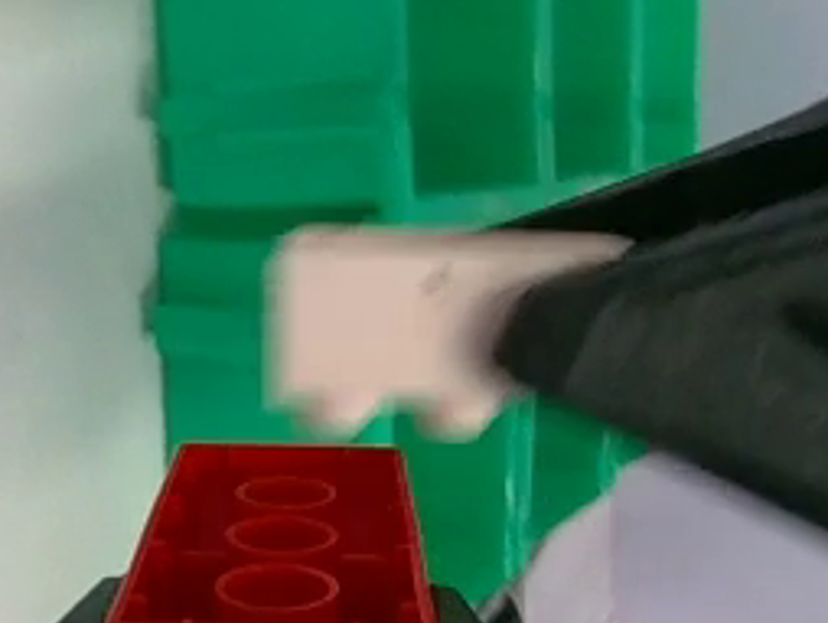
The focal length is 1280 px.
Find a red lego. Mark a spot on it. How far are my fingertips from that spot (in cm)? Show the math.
Where the fingertips would meet: at (280, 603), depth ≈ 14.9 cm
Red lego: at (275, 614), depth ≈ 12.4 cm
Ahead = object depth − fingertip depth = 12.4 − 14.9 = -2.5 cm
Right of the fingertips ≈ 0.0 cm
Down from the fingertips ≈ -0.2 cm
Distance = √(ahead² + right² + down²) = √((-2.5)² + 0.0² + (-0.2)²) = 2.5 cm
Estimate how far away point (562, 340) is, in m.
0.155
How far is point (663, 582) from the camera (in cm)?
87.6
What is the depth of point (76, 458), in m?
0.360
